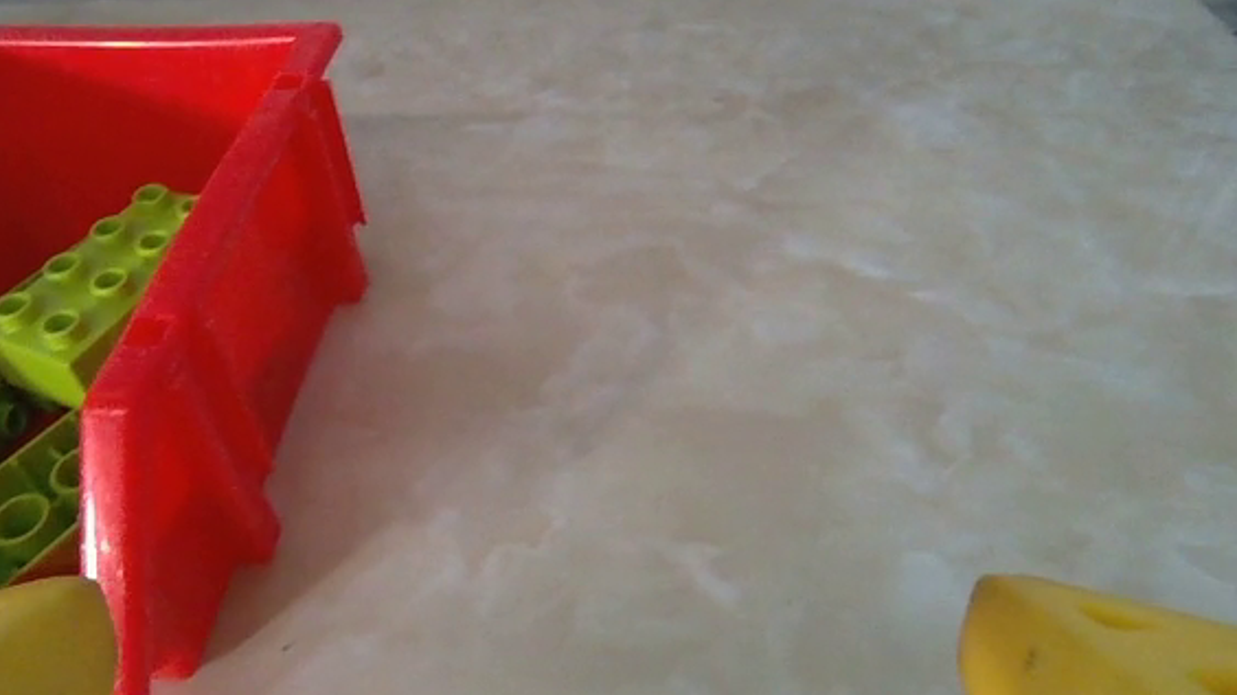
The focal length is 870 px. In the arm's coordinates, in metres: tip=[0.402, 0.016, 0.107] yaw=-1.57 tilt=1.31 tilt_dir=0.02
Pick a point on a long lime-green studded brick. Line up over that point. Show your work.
Long lime-green studded brick: at (49, 332)
Where the gripper would land: below the picture
Offset right in the picture ≈ -0.116 m
Offset up in the picture ≈ 0.098 m
Picture right, in the arm's axes = (cos(yaw), sin(yaw)) = (cos(-1.57), sin(-1.57)) = (0.001, -1.000)
Picture up, in the arm's axes = (-sin(yaw), cos(yaw)) = (1.000, 0.001)
Move = offset right × picture right + offset up × picture up = -0.116 × (0.001, -1.000) + 0.098 × (1.000, 0.001) = (0.098, 0.116) m
New position = tip + move = (0.402, 0.016) + (0.098, 0.116) = (0.500, 0.132) m
Distance to move = √(0.098² + 0.116²) = 0.152 m
Lined up to begin with (within 0.02 m)? 0.152 ≥ 0.02, so no
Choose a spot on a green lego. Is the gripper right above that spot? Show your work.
Green lego: at (5, 529)
Where the gripper would land: below the picture
Offset right in the picture ≈ -0.125 m
Offset up in the picture ≈ 0.065 m
Picture right, in the arm's axes = (cos(yaw), sin(yaw)) = (cos(-1.57), sin(-1.57)) = (0.001, -1.000)
Picture up, in the arm's axes = (-sin(yaw), cos(yaw)) = (1.000, 0.001)
Move = offset right × picture right + offset up × picture up = -0.125 × (0.001, -1.000) + 0.065 × (1.000, 0.001) = (0.065, 0.125) m
New position = tip + move = (0.402, 0.016) + (0.065, 0.125) = (0.467, 0.141) m
Distance to move = √(0.065² + 0.125²) = 0.141 m
Lined up (within 0.02 m)? 0.141 ≥ 0.02, so no
